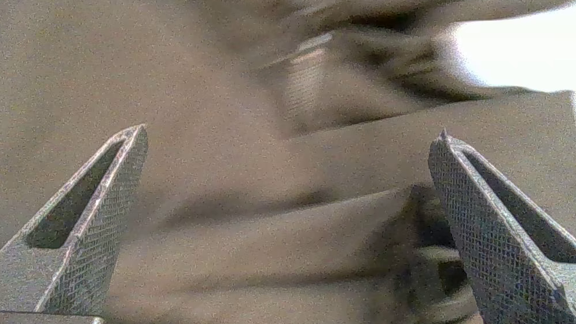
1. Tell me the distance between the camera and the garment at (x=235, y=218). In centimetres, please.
28.0 cm.
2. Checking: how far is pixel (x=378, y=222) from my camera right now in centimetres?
29.1 cm.
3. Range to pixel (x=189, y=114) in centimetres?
28.8 cm.
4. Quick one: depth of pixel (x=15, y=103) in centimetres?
24.8 cm.
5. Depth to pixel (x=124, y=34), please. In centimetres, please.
27.8 cm.
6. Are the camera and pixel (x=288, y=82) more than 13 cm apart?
Yes.
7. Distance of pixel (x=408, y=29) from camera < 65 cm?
Yes.
